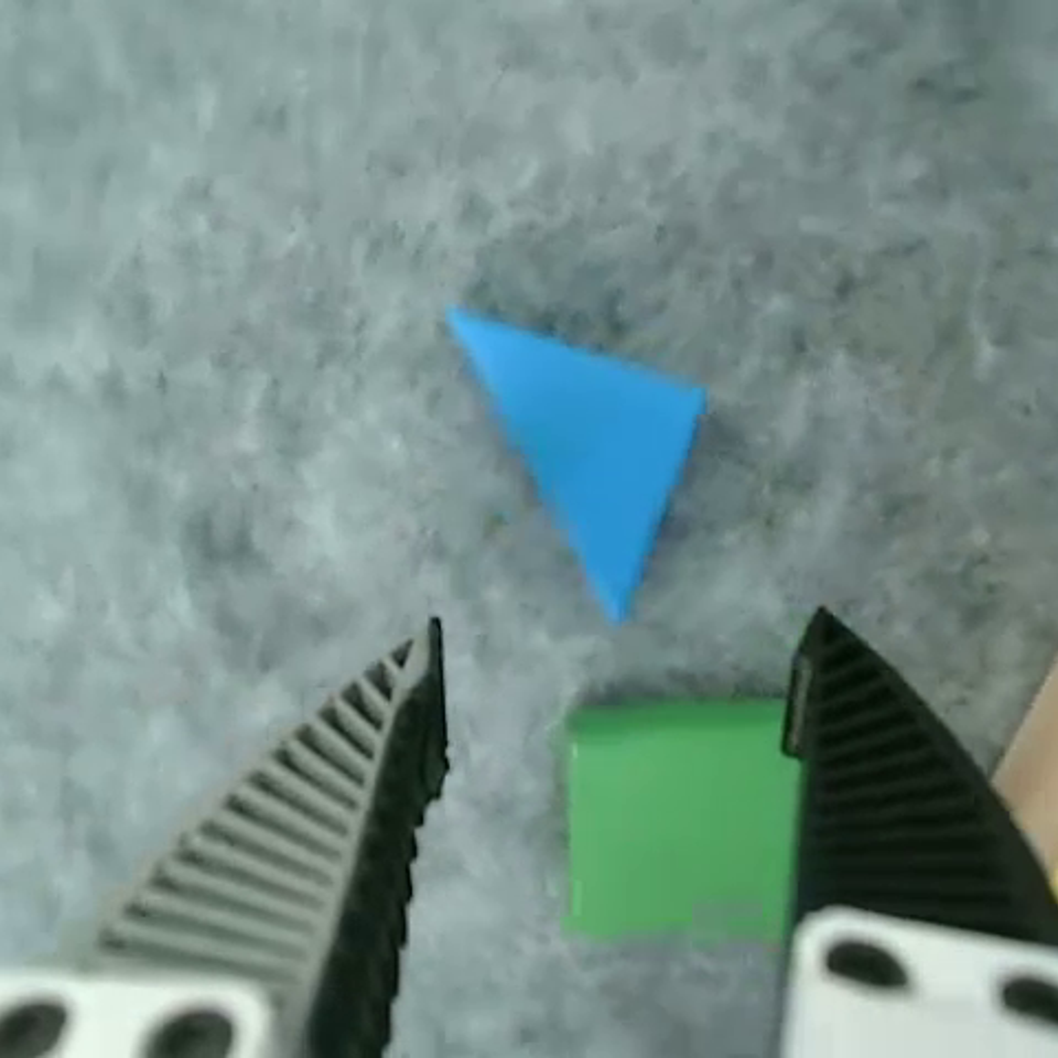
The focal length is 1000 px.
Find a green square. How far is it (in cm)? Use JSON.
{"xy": [679, 812], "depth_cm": 14.0}
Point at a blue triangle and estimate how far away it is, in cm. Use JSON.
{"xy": [587, 437], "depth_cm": 12.2}
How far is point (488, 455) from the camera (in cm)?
13.8
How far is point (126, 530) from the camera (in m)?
0.14
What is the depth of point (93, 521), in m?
0.14
